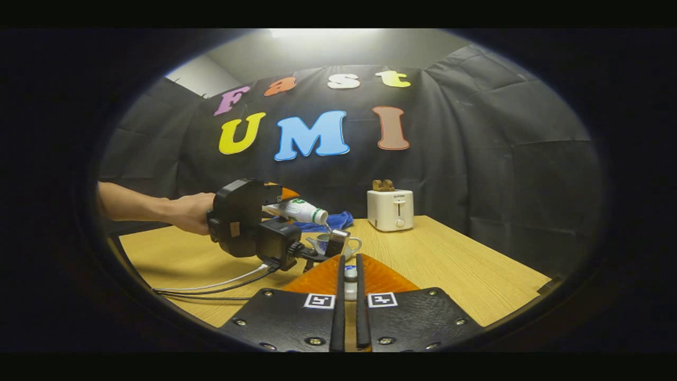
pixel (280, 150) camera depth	73.8cm.
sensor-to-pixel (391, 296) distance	6.8cm.
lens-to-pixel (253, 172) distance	76.3cm.
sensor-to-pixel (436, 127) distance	64.4cm.
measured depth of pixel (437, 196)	68.9cm.
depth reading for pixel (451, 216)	67.8cm.
